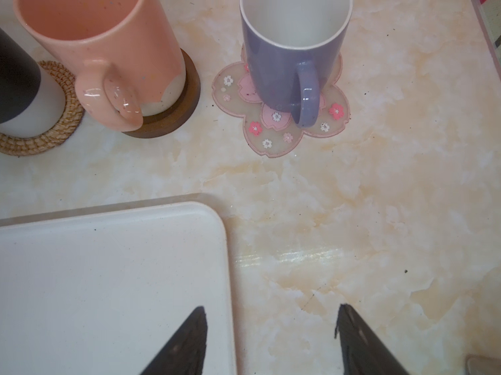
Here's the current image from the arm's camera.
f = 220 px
Q1. Compute the distance from the fingertips to the pink flower coaster @ [272, 132].
A1. 19 centimeters

Q2. Estimate how far from the lens the woven coaster @ [14, 146] is.
A2. 23 centimeters

Q3. Tell me whether the jaws would still fall short of the dark brown coaster @ [161, 123] once pushed 30 centimeters along their axis. Reply YES or NO.
A3. NO

